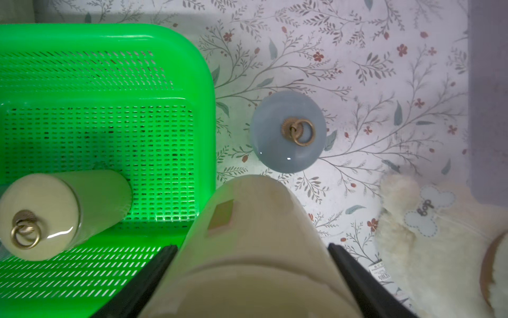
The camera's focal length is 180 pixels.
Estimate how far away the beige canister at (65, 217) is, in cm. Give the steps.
Actual span ~ 7.4 cm
Edges: (63, 172), (67, 249)
Apparent span = sqrt((67 - 63)**2 + (249 - 172)**2) = 77 px
Depth = focal length * actual span / apparent span = 180 * 7.4 / 77 = 17.3 cm
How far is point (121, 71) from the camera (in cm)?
21.3
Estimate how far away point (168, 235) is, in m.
0.258
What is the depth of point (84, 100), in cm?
26.3
